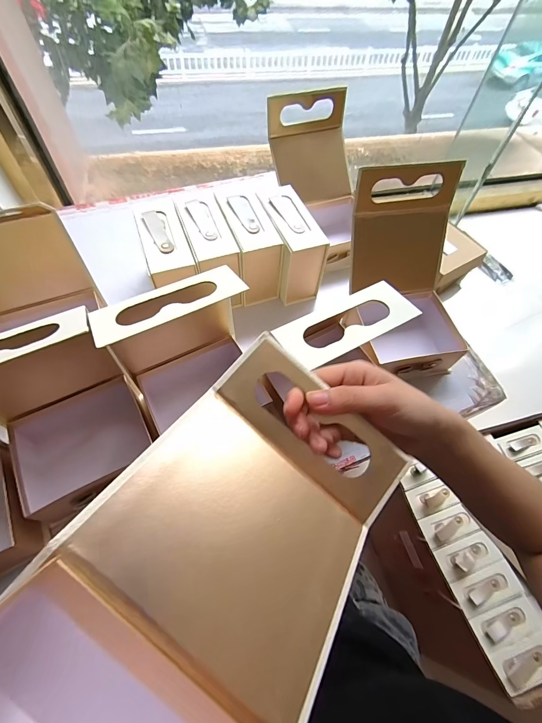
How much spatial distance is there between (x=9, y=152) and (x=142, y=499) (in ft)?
4.926

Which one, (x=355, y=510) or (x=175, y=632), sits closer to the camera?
(x=175, y=632)

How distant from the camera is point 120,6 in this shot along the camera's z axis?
1.865m

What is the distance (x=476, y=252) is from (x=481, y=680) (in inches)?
56.30

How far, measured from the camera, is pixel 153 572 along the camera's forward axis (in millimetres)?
160

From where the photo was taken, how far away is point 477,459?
26.5 cm

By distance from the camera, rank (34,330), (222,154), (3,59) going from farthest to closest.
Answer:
(222,154) → (3,59) → (34,330)

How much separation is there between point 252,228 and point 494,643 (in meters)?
0.892

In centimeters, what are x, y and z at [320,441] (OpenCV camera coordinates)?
(3.3, 5.4, 22.1)

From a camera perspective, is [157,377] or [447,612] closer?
[157,377]

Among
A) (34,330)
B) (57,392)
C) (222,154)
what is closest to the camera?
(34,330)

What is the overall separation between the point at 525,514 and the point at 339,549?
0.204 meters

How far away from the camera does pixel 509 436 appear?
0.857m

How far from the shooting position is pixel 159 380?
0.423 m

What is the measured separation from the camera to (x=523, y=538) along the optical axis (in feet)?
0.995

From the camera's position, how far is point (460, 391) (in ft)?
1.530

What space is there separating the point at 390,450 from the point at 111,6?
9.200 ft

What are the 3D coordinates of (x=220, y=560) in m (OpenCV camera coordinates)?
(-0.027, 0.107, 0.175)

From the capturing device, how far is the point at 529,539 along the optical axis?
300 mm

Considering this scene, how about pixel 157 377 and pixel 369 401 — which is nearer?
pixel 369 401

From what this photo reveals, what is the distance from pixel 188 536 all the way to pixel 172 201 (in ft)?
1.494

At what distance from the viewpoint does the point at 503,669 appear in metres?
0.617

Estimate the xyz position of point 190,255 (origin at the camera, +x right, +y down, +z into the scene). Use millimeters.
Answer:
(-106, -140, 432)
